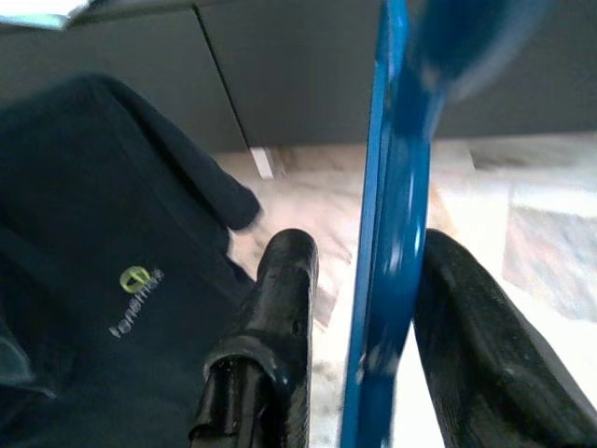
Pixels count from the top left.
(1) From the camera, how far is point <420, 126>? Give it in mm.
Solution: 71 mm
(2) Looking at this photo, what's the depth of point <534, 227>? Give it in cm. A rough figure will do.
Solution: 87 cm
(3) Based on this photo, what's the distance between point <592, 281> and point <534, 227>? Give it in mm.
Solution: 158 mm
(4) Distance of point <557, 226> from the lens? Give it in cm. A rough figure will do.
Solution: 86 cm
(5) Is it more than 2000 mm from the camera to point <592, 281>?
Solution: no
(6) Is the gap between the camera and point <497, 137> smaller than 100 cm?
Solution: yes
